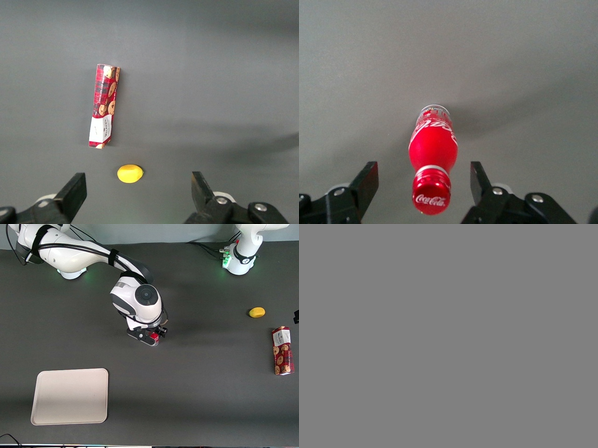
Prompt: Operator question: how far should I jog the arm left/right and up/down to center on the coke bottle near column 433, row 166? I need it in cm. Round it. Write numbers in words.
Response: One centimetre to the right, zero centimetres up.

